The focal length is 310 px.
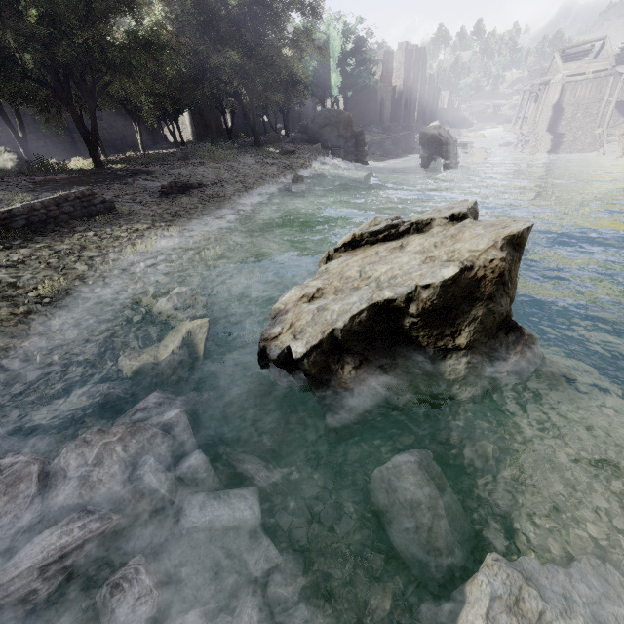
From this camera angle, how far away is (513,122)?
47.7m

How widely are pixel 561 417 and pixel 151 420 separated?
5.30 meters

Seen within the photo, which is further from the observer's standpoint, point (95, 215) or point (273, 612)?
point (95, 215)

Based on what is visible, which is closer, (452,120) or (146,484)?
(146,484)

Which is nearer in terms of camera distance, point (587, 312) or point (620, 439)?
point (620, 439)

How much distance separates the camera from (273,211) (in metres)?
11.4

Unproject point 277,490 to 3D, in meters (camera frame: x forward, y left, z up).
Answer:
(3.47, 0.39, -1.99)

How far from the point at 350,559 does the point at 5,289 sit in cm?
658

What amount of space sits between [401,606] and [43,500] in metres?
3.33

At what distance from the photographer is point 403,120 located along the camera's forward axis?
61531 mm

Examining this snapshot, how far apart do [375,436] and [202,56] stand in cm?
2445

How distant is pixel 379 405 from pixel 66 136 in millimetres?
32649

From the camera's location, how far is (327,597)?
9.22 ft

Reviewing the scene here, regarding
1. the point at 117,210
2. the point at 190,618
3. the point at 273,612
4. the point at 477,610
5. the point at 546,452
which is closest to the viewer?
the point at 477,610

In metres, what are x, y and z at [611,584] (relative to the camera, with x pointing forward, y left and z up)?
(2.65, -2.54, -2.31)

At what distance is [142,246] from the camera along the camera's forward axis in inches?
301

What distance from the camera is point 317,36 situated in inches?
1334

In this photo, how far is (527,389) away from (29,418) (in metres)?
6.80

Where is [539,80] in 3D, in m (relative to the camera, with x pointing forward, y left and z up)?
(41.00, -29.92, 30.43)

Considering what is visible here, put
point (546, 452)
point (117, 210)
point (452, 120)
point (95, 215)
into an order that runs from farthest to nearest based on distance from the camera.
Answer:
point (452, 120) > point (117, 210) > point (95, 215) > point (546, 452)

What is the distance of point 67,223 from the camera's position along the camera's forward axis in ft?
26.2

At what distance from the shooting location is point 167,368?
14.9 feet

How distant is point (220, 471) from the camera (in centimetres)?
356
